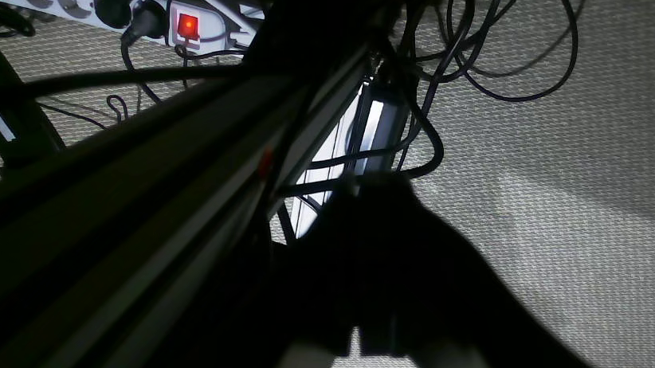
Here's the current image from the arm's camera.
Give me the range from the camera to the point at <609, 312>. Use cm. 71.2 centimeters.
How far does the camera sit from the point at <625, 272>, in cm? 66.6 centimeters.
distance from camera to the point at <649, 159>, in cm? 57.8 centimeters.
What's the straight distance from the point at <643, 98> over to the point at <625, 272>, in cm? 29.7 centimeters.
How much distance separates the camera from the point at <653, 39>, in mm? 517 millimeters.
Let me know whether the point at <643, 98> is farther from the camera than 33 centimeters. Yes.
